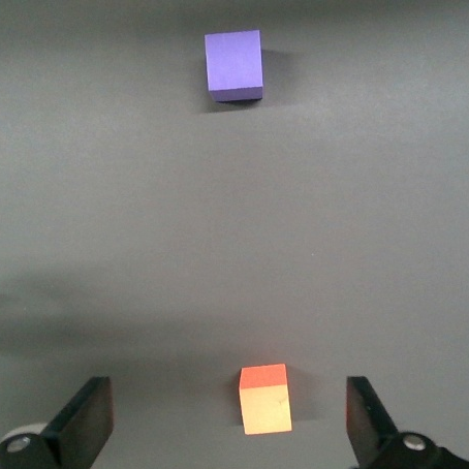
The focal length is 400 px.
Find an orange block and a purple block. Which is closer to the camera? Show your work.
Orange block: at (264, 398), depth ≈ 50.3 cm
Purple block: at (233, 64), depth ≈ 44.0 cm
Depths: 44.0 < 50.3
Closer: purple block
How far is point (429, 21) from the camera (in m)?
0.48
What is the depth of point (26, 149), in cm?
52.4
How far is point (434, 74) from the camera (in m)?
0.49
